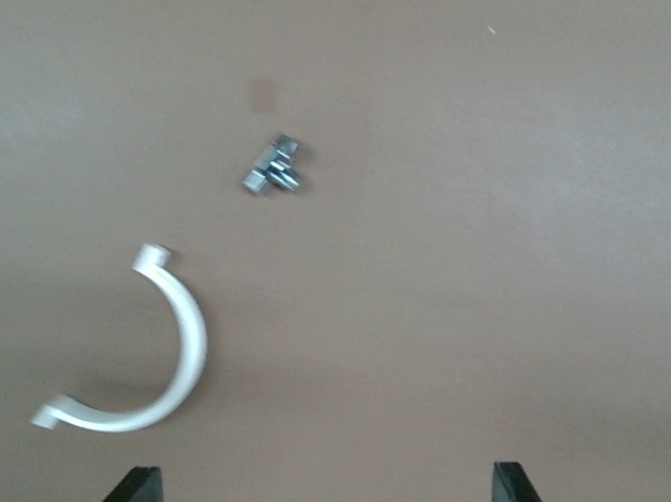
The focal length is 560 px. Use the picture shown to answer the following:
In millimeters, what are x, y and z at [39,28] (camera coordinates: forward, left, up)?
(512, 262, 197)

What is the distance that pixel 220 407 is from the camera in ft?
1.739

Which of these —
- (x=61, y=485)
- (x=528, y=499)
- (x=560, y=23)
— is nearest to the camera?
(x=528, y=499)

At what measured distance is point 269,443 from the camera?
53.1 cm

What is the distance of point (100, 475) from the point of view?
536 mm

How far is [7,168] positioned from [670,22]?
61.9 centimetres

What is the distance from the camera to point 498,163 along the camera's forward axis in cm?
51.1

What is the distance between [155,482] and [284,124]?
405mm

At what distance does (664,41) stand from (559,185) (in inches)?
6.42

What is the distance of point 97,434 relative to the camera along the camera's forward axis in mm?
533

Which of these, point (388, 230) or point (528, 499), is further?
point (388, 230)

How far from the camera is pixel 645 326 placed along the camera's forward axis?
1.697ft

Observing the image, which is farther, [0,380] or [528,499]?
[0,380]

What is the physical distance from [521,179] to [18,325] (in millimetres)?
486

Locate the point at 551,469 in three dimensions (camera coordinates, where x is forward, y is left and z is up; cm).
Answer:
(52.8, -21.1, -21.4)

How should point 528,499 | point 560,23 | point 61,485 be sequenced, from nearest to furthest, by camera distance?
point 528,499
point 560,23
point 61,485

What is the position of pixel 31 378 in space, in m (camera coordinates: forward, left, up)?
(0.531, 0.284, -0.120)

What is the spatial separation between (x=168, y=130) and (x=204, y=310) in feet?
0.548

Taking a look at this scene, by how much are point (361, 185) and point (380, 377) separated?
181 mm

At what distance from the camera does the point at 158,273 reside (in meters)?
0.512

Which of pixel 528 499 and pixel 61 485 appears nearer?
pixel 528 499

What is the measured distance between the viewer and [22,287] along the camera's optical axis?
52.6cm

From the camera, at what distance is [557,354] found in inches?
20.50
